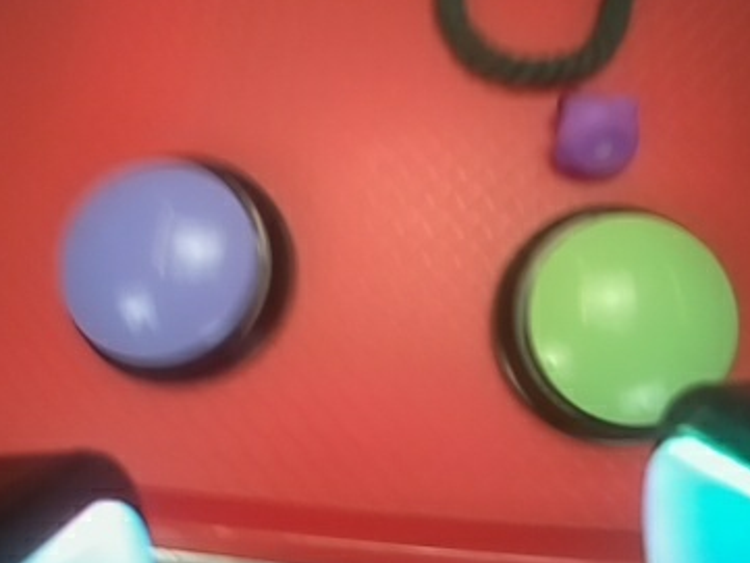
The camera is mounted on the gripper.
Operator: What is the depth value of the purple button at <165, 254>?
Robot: 23.6 cm
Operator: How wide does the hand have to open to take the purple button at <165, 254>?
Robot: 7.2 cm
